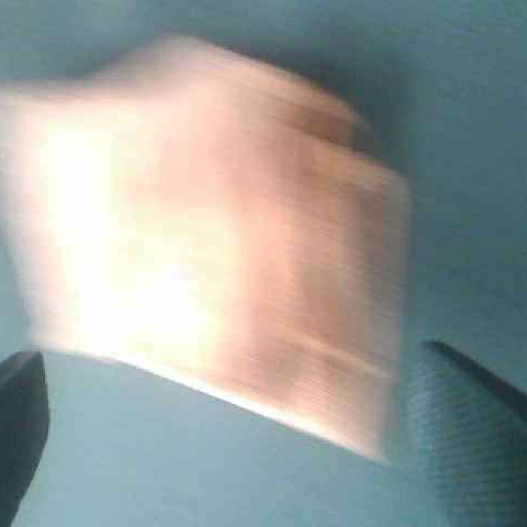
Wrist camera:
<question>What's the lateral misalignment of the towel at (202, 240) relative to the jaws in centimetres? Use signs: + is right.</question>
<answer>-0.7</answer>
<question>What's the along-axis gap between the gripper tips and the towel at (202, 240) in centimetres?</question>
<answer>11.4</answer>
